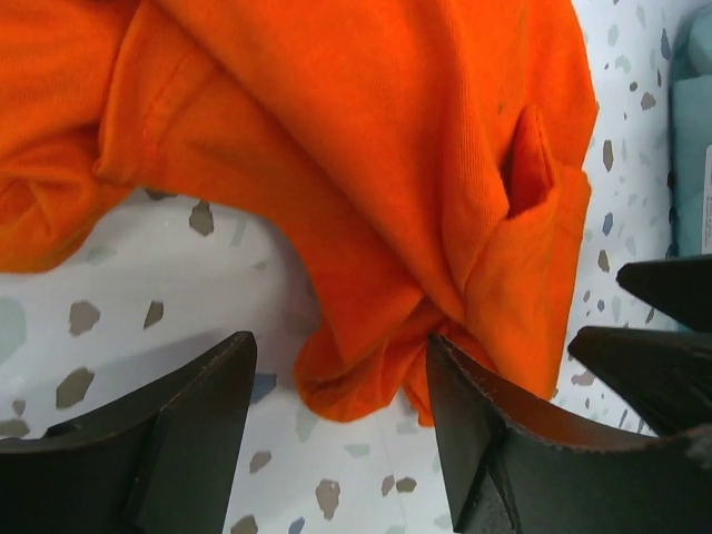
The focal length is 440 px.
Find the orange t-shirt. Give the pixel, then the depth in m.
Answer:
(356,200), 0.115 m

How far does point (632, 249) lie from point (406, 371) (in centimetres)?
23.3

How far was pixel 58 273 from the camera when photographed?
13.1cm

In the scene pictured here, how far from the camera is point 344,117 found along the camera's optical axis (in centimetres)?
10.0

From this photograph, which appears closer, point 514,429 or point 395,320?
point 514,429

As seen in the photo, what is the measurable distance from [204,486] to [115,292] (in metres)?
0.074

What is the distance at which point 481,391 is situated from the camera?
0.093 m

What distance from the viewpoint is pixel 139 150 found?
0.106 meters

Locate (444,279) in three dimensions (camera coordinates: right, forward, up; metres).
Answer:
(0.024, 0.130, -0.003)

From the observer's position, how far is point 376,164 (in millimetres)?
108

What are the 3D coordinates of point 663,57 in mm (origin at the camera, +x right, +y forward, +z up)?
(215, 307, 153)

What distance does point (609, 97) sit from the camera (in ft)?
0.908

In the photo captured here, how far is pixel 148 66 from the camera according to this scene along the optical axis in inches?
3.83

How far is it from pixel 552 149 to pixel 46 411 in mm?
191

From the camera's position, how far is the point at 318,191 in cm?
12.6

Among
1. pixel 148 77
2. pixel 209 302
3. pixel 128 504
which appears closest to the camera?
pixel 128 504

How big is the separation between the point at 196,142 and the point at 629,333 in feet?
0.523
